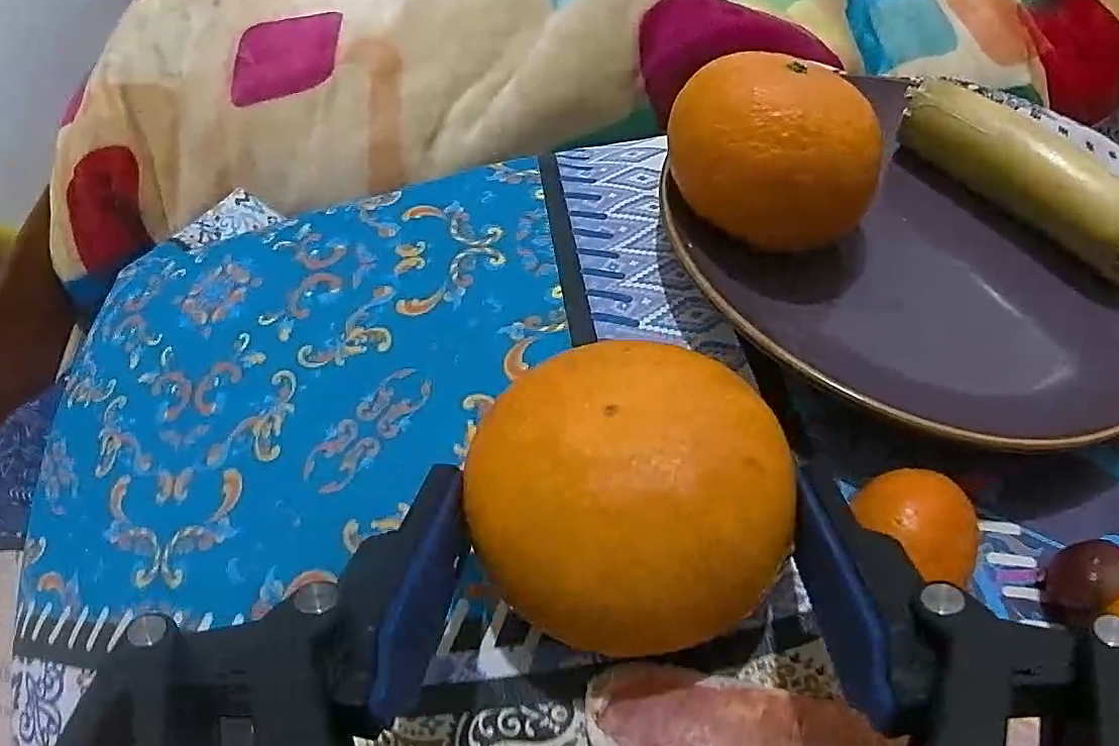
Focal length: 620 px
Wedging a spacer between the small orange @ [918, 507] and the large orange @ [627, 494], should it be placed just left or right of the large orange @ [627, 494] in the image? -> right
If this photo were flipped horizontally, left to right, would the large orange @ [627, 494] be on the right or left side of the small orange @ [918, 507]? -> right
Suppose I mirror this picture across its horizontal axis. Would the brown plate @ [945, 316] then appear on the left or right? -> right
